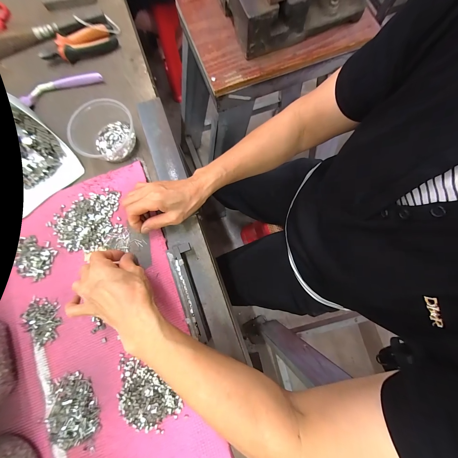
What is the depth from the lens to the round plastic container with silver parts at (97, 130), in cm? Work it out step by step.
Opposite edges: (66, 131), (135, 131)
Real size across the line of sight ≈ 11.9 cm
Apparent size = 135 - 66 = 69 px
Focal length ≈ 200 px
Distance from the camera = focal length × real size / apparent size = 200 × 11.9 / 69 = 34.5 cm
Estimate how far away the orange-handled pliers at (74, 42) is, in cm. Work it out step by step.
Opposite edges: (39, 56), (117, 34)
Real size across the line of sight ≈ 16.5 cm
Apparent size = √((117 - 39)² + (56 - 34)²) = 81 px
Distance from the camera = focal length × real size / apparent size = 200 × 16.5 / 81 = 40.7 cm
